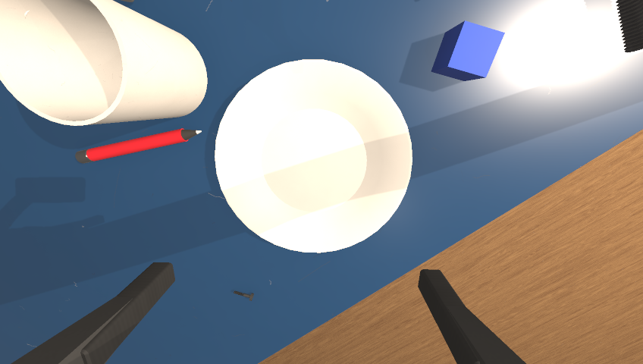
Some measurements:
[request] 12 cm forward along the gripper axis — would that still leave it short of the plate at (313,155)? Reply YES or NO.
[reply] YES
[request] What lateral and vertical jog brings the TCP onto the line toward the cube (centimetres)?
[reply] Go 13.6 cm right and 10.8 cm up.
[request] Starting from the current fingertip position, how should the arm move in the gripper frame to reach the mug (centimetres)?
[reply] Estimate: 19.8 cm left, 9.6 cm up and 15.2 cm forward.
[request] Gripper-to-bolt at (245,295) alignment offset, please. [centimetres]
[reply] Jog 9.6 cm left and 18.2 cm down.
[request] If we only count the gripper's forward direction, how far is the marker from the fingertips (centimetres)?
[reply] 18.5 cm in the pointing direction.
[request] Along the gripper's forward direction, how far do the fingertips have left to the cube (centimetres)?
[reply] That'd be 16.3 cm.
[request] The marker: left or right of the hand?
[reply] That's left.
